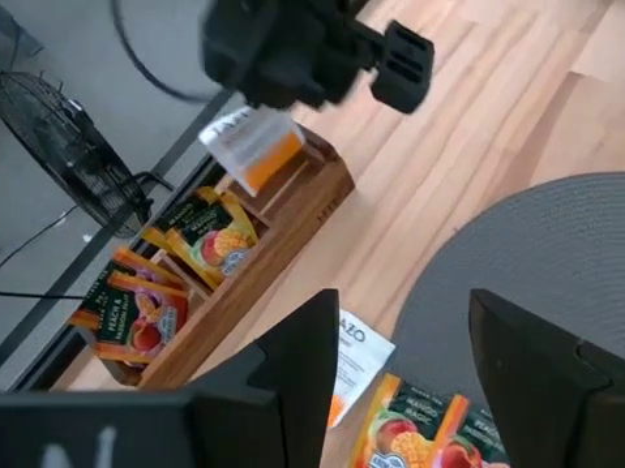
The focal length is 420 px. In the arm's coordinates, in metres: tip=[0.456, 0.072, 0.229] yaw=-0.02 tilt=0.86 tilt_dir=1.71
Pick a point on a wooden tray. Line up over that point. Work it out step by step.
Wooden tray: pixel (309, 193)
Where the gripper would land: (439, 409)
Gap right in the picture ≈ -0.092 m
Gap up in the picture ≈ 0.163 m
Picture right, in the arm's axes = (cos(yaw), sin(yaw)) = (cos(-0.02), sin(-0.02)) = (1.000, -0.020)
Picture up, in the arm's axes = (-sin(yaw), cos(yaw)) = (0.020, 1.000)
Move = gap right × picture right + gap up × picture up = -0.092 × (1.000, -0.020) + 0.163 × (0.020, 1.000) = (-0.089, 0.165) m
Goal = tip + move = (0.456, 0.072) + (-0.089, 0.165) = (0.367, 0.237) m
Length of the move = √((-0.089)² + 0.165²) = 0.187 m
Lined up before the move (within 0.02 m)? 0.187 ≥ 0.02, so no
